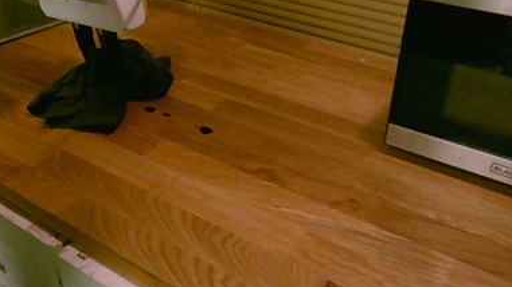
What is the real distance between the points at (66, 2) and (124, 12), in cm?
12.7
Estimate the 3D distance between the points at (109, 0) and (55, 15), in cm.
14.5
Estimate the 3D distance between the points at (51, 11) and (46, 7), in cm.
1.3
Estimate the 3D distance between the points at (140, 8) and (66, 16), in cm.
14.2
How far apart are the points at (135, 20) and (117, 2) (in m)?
0.035
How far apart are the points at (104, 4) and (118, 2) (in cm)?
3.8
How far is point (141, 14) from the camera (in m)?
0.708
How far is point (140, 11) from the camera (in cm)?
70.5
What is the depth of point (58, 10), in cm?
78.5
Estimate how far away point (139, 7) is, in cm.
70.2
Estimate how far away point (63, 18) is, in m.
0.787
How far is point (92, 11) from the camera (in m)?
0.732
